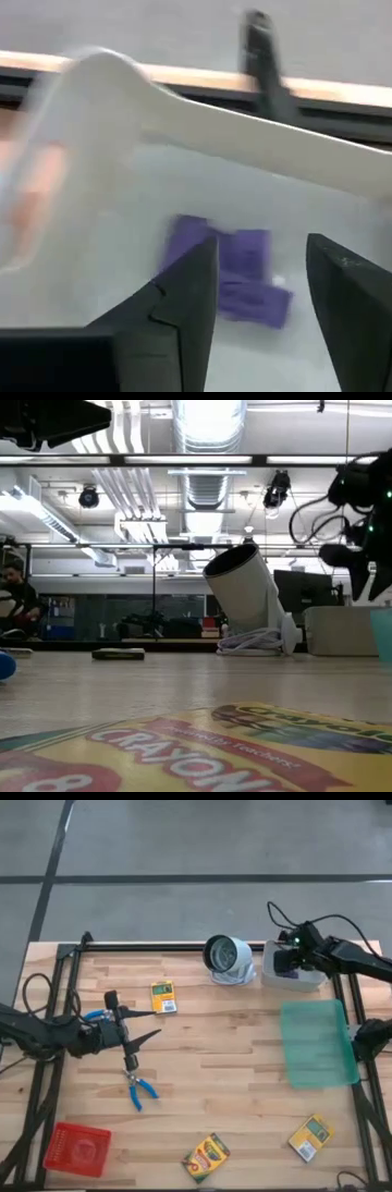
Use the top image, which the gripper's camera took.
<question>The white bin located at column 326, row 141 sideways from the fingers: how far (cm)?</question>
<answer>Right by 3.1 cm</answer>
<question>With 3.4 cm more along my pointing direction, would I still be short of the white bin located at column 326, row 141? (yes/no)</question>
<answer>Yes</answer>
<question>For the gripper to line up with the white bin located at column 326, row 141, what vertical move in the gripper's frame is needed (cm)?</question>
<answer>Up by 2.0 cm</answer>
